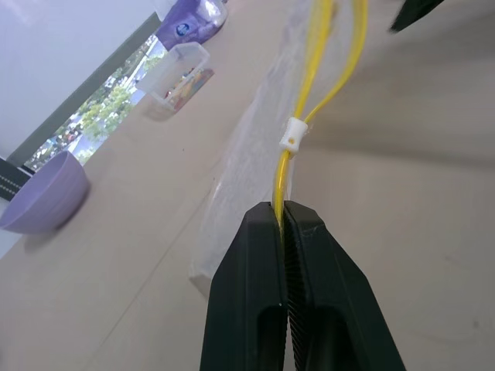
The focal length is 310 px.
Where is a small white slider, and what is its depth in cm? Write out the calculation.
Location: (296, 129)
Edges: (287, 149), (300, 119)
Size in the image = sqrt((300 - 287)^2 + (149 - 119)^2) = 33 px
Physical size ≈ 1.2 cm
Distance = focal length * physical size / size in the image = 310 * 1.2 / 33 = 11.3 cm
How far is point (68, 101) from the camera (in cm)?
63.9
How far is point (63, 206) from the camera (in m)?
0.371
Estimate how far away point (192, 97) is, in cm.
38.5
